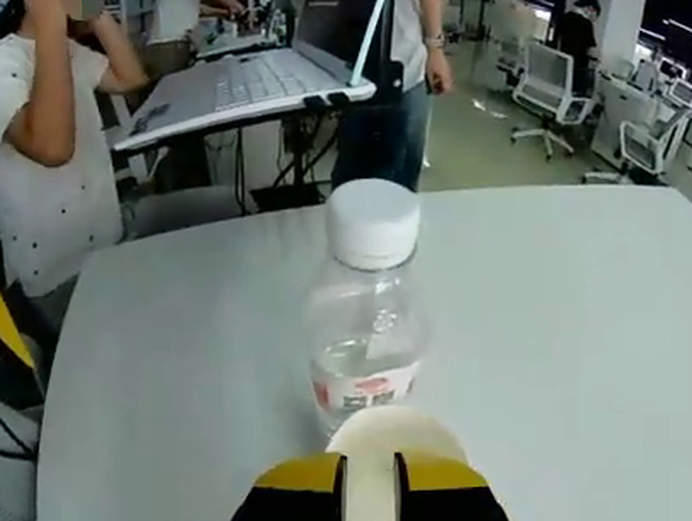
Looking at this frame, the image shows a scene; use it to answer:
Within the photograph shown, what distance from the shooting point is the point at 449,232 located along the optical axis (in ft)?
1.299

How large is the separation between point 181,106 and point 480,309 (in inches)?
14.47

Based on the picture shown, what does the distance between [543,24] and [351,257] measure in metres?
5.493

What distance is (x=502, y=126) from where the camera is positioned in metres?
2.982

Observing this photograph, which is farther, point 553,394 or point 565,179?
point 565,179

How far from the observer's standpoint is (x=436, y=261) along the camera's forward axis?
1.177 ft

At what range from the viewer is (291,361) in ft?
0.876

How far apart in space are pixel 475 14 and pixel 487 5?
23.6 cm

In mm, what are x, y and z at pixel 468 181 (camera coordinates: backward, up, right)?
(-2101, 500, 750)

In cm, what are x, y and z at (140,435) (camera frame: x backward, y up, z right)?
(-21.1, -12.5, -15.5)

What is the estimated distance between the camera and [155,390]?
9.50 inches

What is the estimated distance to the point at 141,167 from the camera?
47.87 inches

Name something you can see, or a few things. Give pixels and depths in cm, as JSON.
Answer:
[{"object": "cup", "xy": [374, 436], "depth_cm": 15.1}]

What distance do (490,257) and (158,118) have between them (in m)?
0.379

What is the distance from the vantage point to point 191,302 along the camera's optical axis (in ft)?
1.025

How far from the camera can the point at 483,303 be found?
12.37 inches

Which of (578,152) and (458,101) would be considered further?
(458,101)

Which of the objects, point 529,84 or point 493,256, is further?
point 529,84
